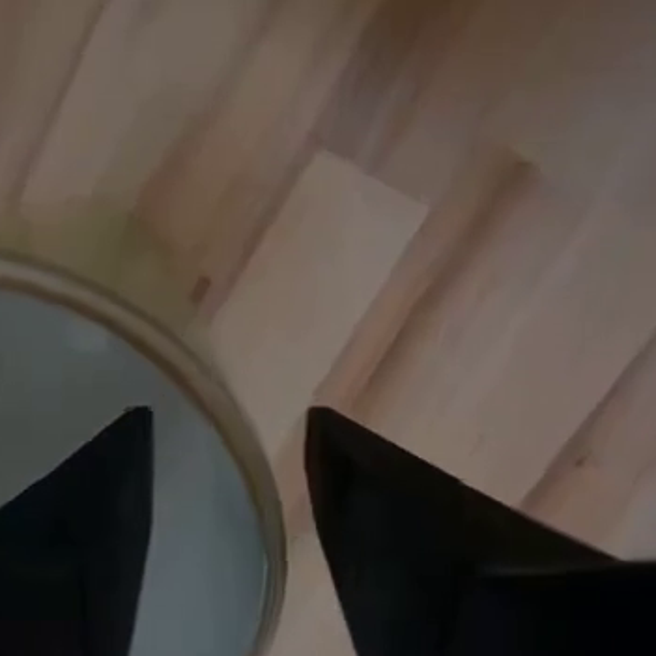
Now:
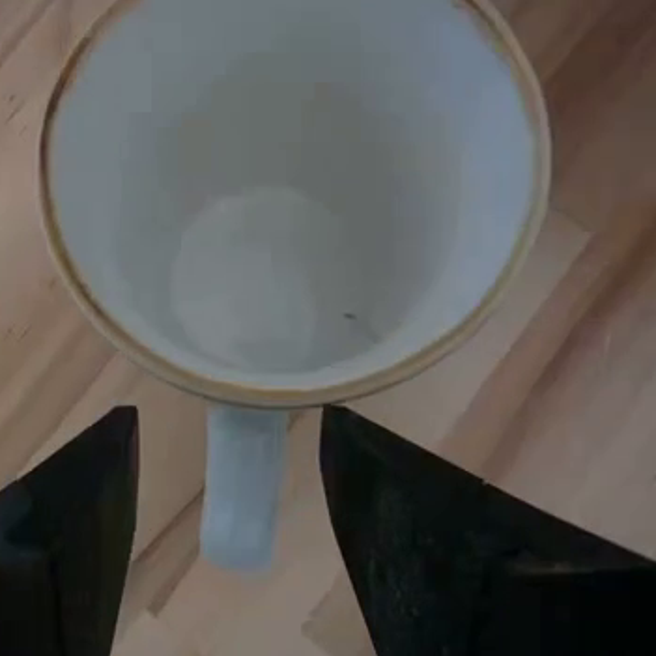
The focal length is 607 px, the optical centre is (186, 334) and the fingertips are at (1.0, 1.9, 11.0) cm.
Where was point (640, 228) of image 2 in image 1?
[485, 189]
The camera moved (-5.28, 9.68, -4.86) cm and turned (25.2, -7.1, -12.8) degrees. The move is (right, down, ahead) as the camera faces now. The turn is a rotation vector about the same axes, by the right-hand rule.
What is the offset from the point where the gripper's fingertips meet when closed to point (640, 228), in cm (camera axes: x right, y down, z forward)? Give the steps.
Match in image 1: (485, 189)
Lens distortion: small
Corrected for the turn = (485, 189) rotated by (-25.2, 7.1, 12.8) degrees = (588, 544)
Shift in y = 544 − 228 = 316 px
Pixels from centre = 544 − 334 = 210 px
Depth = (focal length × move down − pixels from centre × move ahead) / shift = (607 × 9.68 − 210 × (-4.86)) / 316 = (5875.76 − (-1020.6)) / 316 = 6896.36 / 316 = 21.8 cm
Right of the camera ≈ 16.5 cm
Down from the camera ≈ -3.9 cm
From the fingertips = (right, down, depth) − fingertips = (16.5, -3.9, 21.8) − (1.0, 1.9, 11.0) = (15.5, -5.8, 10.8) cm
Between the fingers? no
